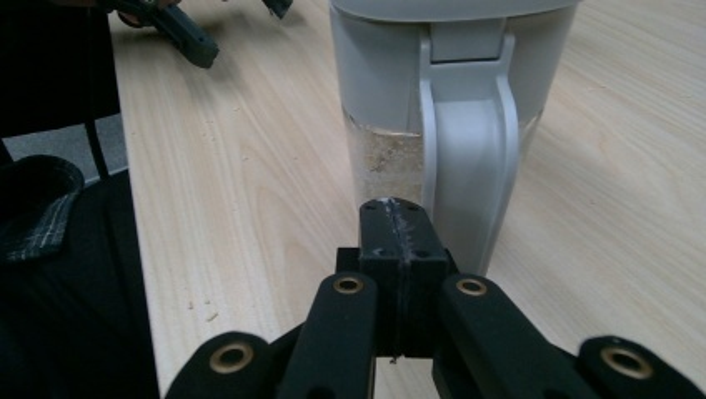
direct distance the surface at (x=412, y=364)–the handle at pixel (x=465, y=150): 84 millimeters.
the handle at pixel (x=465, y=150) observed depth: 113 millimeters.
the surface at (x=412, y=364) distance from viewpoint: 138 millimeters.
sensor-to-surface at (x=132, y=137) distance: 246 millimeters.
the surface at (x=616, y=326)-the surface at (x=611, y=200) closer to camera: The surface at (x=616, y=326).
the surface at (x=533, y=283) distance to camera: 154 millimeters.
